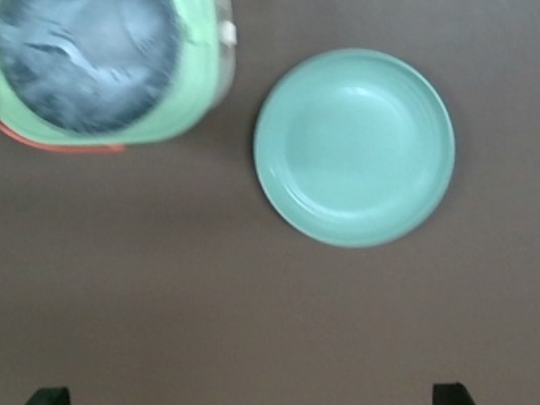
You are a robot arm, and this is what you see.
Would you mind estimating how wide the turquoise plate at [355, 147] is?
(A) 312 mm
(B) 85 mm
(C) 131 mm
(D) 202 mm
D
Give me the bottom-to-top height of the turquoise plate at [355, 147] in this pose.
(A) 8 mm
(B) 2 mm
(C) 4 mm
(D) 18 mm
D
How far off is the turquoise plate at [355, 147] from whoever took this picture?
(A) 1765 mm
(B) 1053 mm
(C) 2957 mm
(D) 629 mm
D
